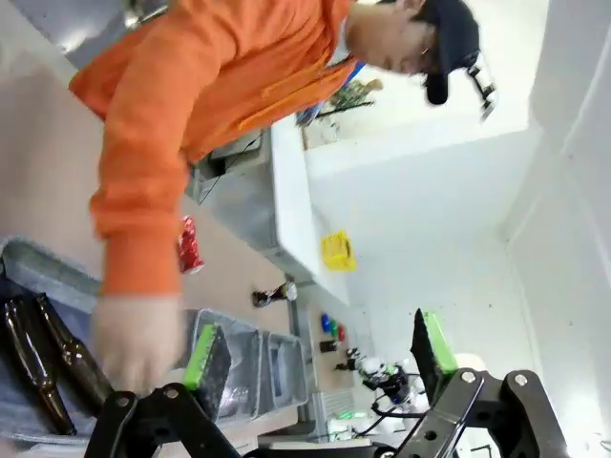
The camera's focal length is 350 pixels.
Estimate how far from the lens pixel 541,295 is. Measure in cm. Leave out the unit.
269.7
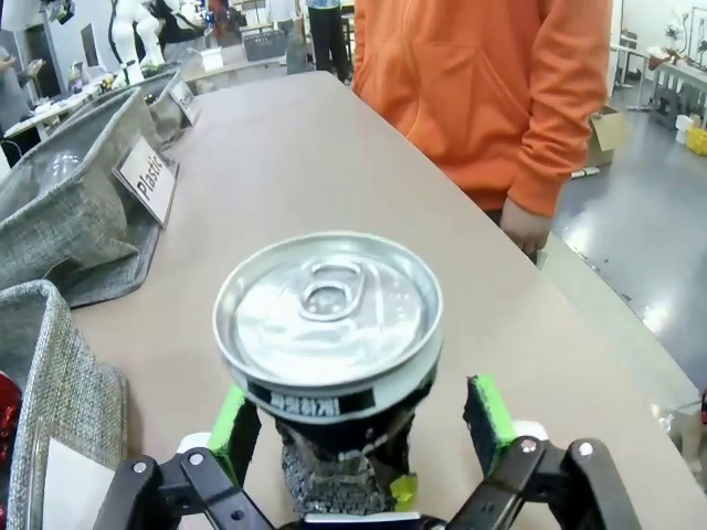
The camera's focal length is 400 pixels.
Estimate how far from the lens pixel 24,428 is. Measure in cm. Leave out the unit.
11.0
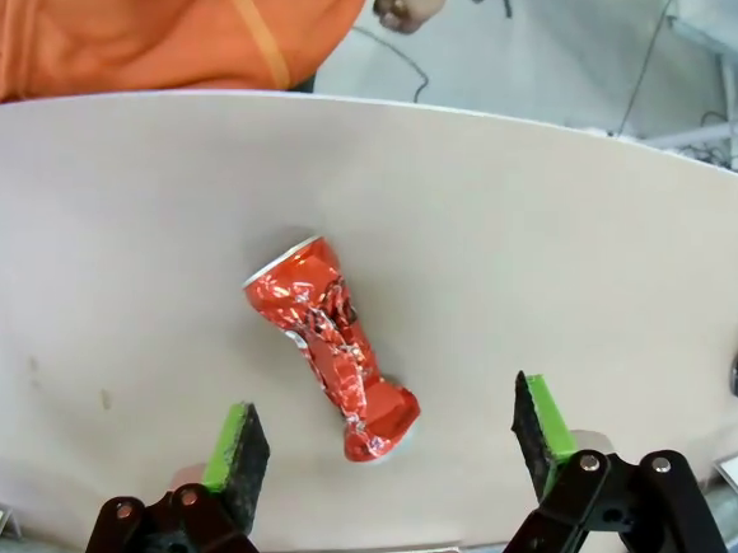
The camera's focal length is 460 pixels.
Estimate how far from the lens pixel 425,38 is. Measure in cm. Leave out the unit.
118.3
